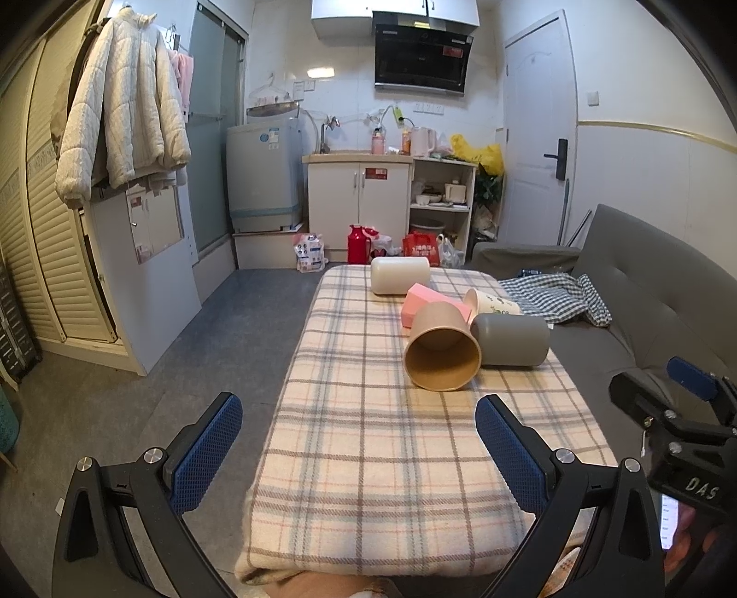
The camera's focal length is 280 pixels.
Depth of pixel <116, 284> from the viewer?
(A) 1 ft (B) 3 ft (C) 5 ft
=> B
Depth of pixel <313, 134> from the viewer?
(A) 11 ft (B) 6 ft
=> B
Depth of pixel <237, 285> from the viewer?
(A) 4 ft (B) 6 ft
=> B
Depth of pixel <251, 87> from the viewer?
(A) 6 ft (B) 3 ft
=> A
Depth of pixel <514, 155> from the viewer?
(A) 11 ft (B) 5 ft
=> B
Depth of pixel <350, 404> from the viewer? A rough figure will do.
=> 1 ft
